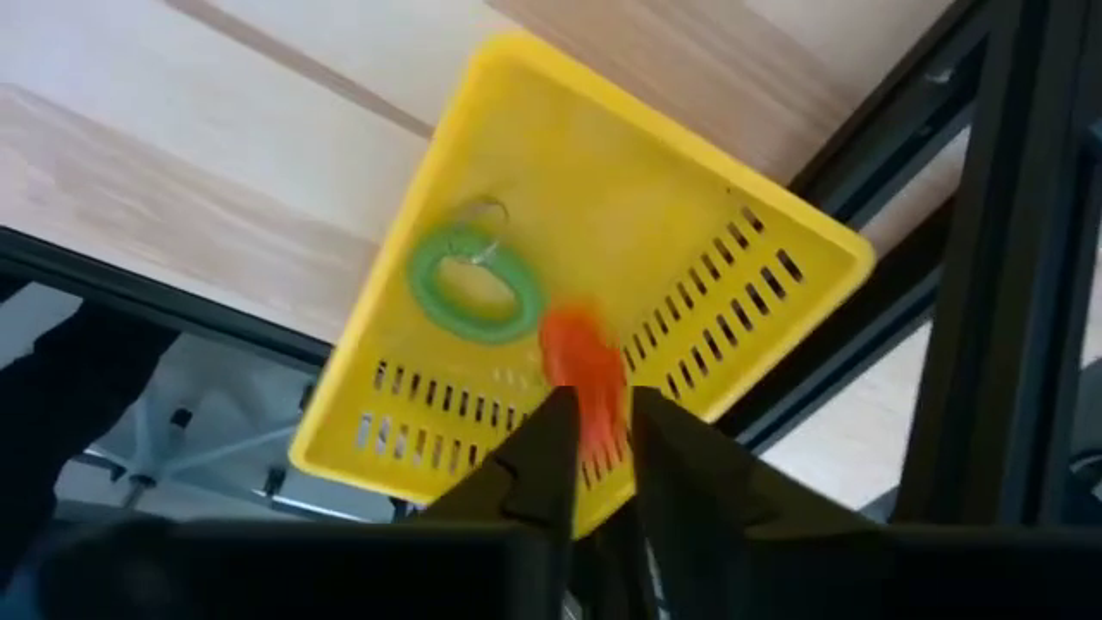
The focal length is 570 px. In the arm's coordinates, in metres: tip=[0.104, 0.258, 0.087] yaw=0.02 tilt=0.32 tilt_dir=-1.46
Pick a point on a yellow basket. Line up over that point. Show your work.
Yellow basket: pixel (656, 233)
Where the gripper would land: (577, 189)
Error right in the picture ≈ 0.028 m
Error up in the picture ≈ -0.017 m
Picture right, in the arm's axes = (cos(yaw), sin(yaw)) = (cos(0.02), sin(0.02)) = (1.000, 0.020)
Picture up, in the arm's axes = (-sin(yaw), cos(yaw)) = (-0.020, 1.000)
Move = error right · picture right + error up · picture up = 0.028 · (1.000, 0.020) + (-0.017) · (-0.020, 1.000) = (0.028, -0.016) m
Goal = tip + move = (0.104, 0.258) + (0.028, -0.016) = (0.132, 0.242) m
Distance to move = √(0.028² + (-0.016)²) = 0.032 m
Lined up already (within 0.02 m)? 0.032 ≥ 0.02, so no
